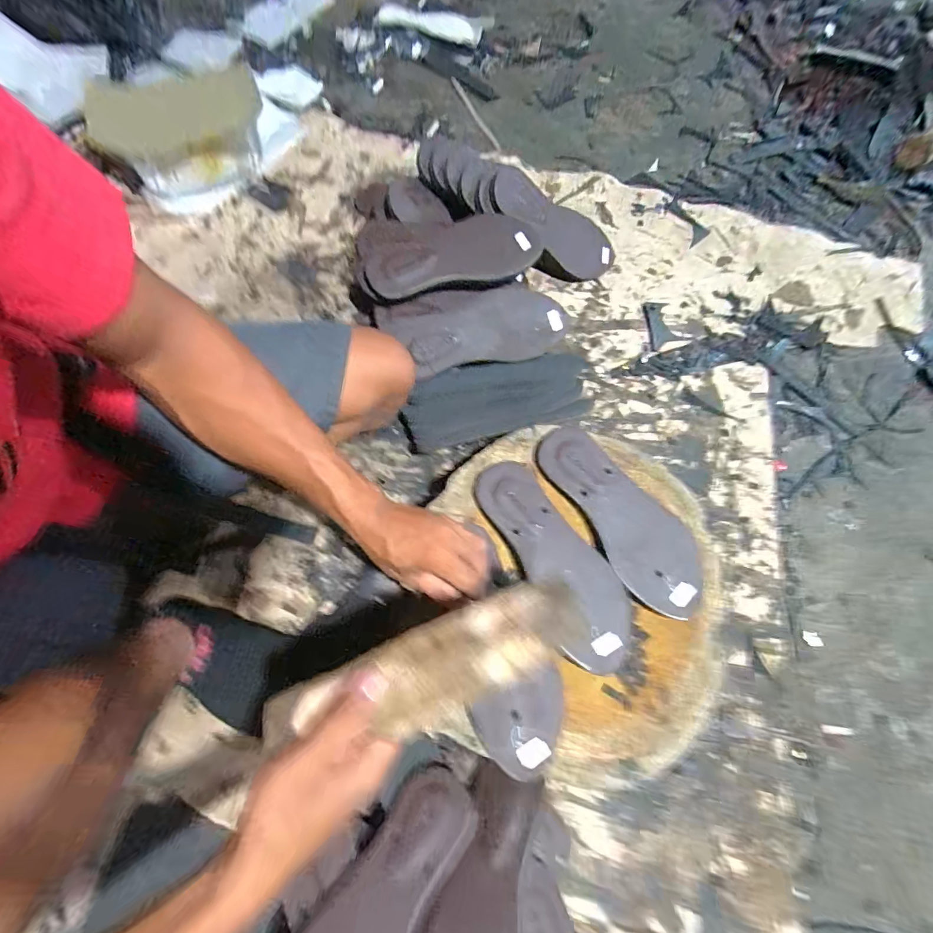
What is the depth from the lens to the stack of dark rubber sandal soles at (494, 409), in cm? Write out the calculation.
Edge pixels: (399, 418), (582, 372)
Real span across the line of sight ≈ 26.2 cm
Span in pixels = sqrt((582 - 399)^2 + (418 - 372)^2) = 189 px
Focal length ≈ 420 px
Distance = focal length * real span / span in pixels = 420 * 26.2 / 189 = 58.2 cm
